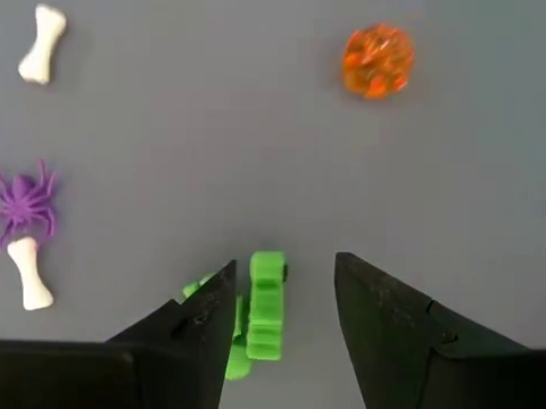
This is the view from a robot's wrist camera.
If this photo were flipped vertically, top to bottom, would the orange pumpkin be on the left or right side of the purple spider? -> right
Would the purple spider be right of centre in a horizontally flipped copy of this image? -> yes
